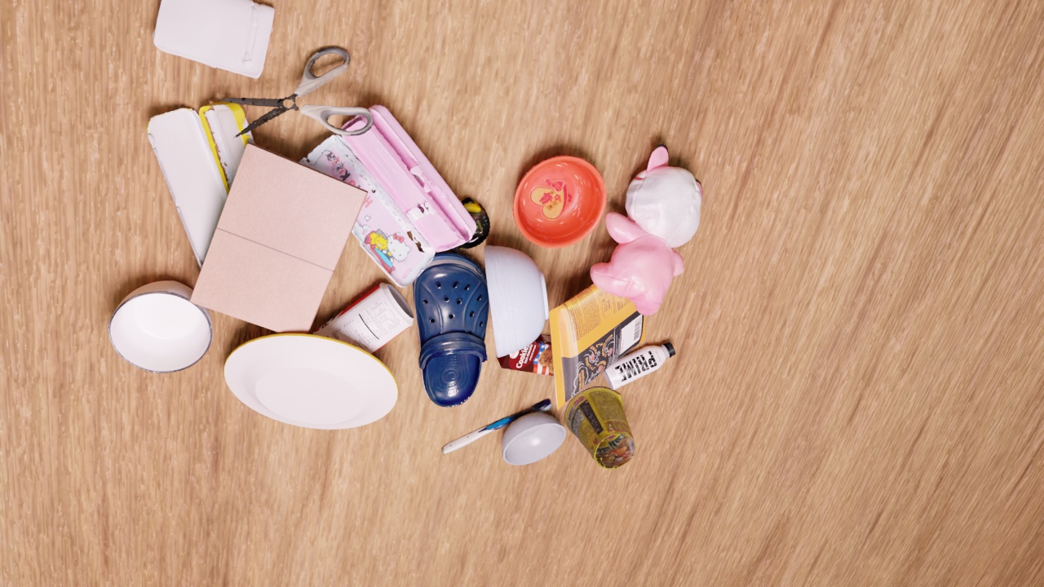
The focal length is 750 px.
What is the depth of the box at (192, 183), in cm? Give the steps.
Edges: (152, 116), (206, 255)
Physical span ≈ 17.3 cm
Span in pixels = √((206 − 152)² + (255 − 116)²) = 149 px
Distance = focal length × physical span ÷ span in pixels = 750 × 17.3 ÷ 149 = 87.1 cm
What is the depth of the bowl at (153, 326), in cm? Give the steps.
Edges: (108, 326), (212, 326)
Physical span ≈ 13.0 cm
Span in pixels = 212 − 108 = 104 px
Distance = focal length × physical span ÷ span in pixels = 750 × 13.0 ÷ 104 = 93.8 cm
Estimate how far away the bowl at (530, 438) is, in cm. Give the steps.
Edges: (502, 439), (565, 438)
Physical span ≈ 9.9 cm
Span in pixels = √((565 − 502)² + (439 − 438)²) = 63 px
Distance = focal length × physical span ÷ span in pixels = 750 × 9.9 ÷ 63 = 117.9 cm
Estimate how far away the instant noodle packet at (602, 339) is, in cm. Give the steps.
Edges: (555, 391), (643, 317)
Physical span ≈ 16.5 cm
Span in pixels = √((643 − 555)² + (391 − 317)²) = 115 px
Distance = focal length × physical span ÷ span in pixels = 750 × 16.5 ÷ 115 = 107.6 cm
